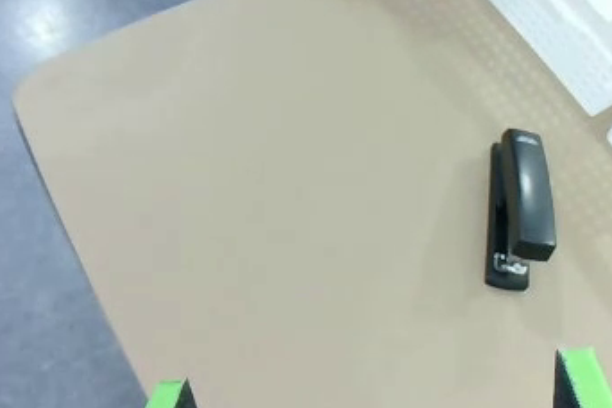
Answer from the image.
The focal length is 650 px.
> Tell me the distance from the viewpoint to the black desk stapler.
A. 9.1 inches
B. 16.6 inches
B. 16.6 inches
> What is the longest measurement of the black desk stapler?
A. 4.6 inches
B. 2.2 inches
A. 4.6 inches
